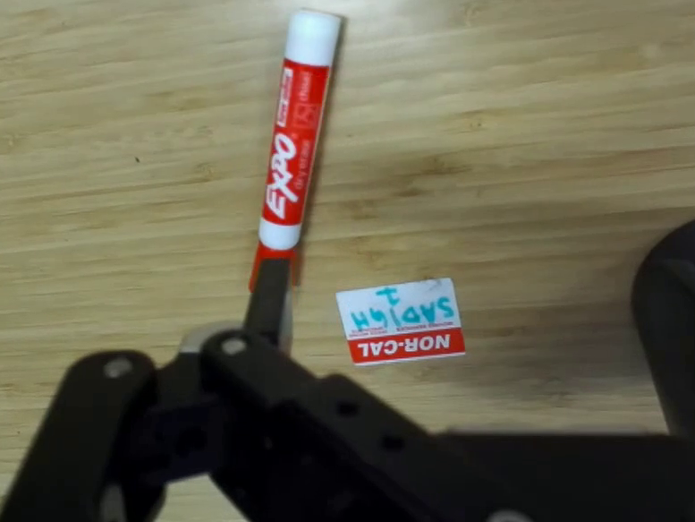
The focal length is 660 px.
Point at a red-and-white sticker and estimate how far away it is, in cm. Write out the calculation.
Pixel: (400, 317)
Edge pixels: (345, 330), (459, 315)
Span in the image = sqrt((459 - 345)^2 + (330 - 315)^2) = 115 px
Actual span ≈ 5.1 cm
Depth = focal length * actual span / span in the image = 660 * 5.1 / 115 = 29.3 cm
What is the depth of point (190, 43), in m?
0.256
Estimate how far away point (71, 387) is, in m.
0.103
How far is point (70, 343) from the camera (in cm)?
31.8
